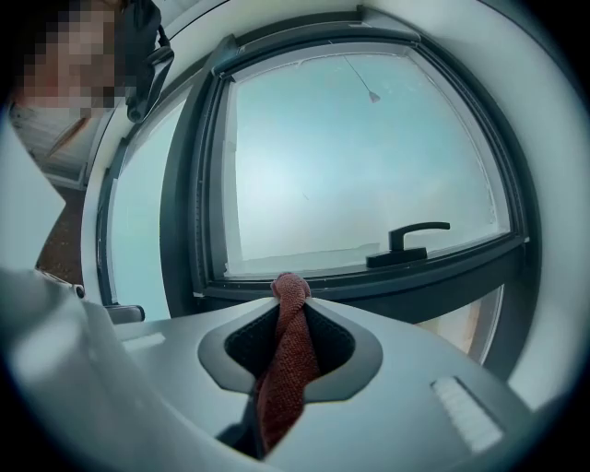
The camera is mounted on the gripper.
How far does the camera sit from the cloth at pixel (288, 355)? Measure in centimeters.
Roughly 7.8 cm from the viewpoint.
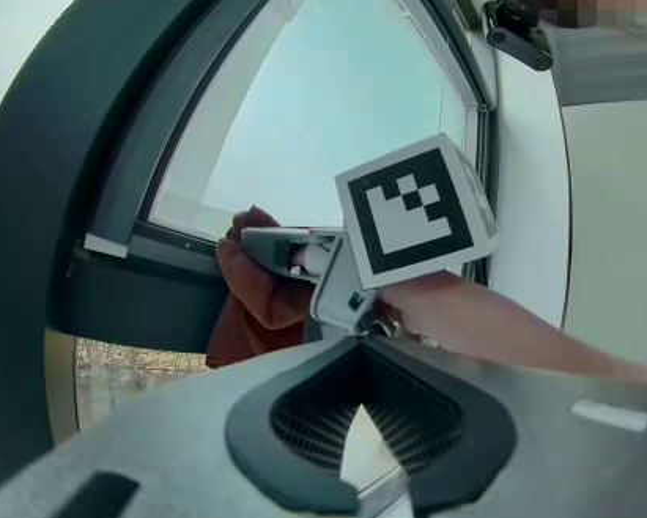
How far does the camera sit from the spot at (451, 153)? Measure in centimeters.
Roughly 9.7 cm from the viewpoint.
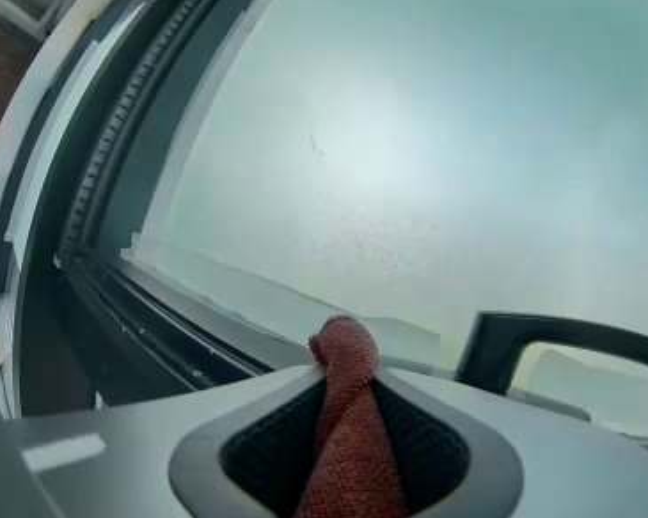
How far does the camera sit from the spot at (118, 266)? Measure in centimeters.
Roughly 24.4 cm from the viewpoint.
